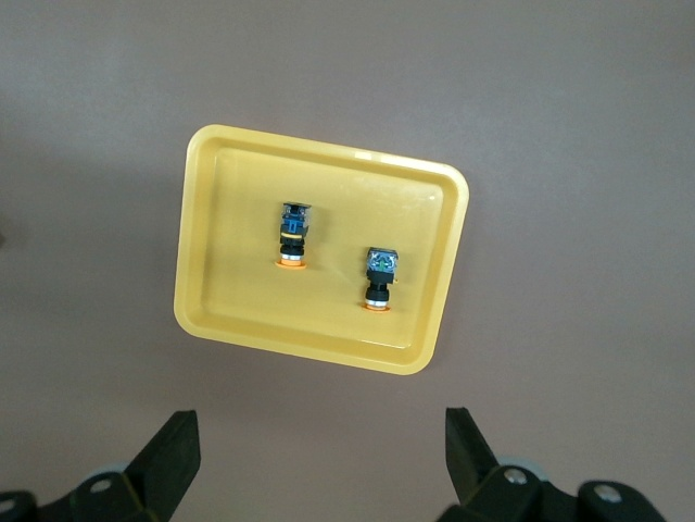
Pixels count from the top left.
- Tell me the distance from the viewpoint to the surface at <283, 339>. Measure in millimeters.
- The depth of the surface at <283, 339> is 539 mm.
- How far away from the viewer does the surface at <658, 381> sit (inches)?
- Relative to the camera, the surface at <658, 381> sits at a depth of 21.1 in.
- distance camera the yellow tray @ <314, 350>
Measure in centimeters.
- Looking through the camera, the yellow tray @ <314, 350> is about 53.4 cm away.
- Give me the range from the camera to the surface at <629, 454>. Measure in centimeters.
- Looking through the camera, the surface at <629, 454> is about 56.0 cm away.
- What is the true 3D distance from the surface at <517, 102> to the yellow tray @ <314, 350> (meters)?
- A straight line from the surface at <517, 102> to the yellow tray @ <314, 350> would be 0.384 m long.
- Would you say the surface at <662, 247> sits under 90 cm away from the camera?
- Yes.
